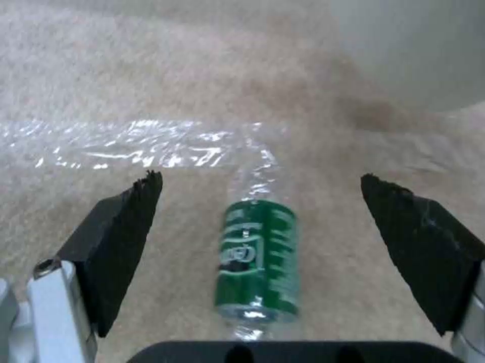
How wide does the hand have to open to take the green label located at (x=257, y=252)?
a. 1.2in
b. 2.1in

b

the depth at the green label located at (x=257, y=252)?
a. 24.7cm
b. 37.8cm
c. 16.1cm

c

